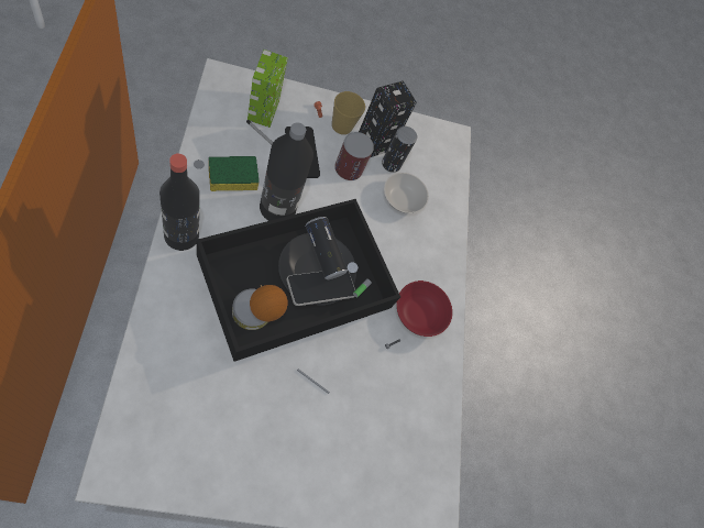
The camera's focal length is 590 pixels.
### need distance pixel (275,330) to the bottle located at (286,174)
0.34 m

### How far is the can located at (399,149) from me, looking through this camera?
1.43 m

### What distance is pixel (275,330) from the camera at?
1.28 m

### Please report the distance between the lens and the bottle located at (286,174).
1.20 m

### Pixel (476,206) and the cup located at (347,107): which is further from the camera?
pixel (476,206)

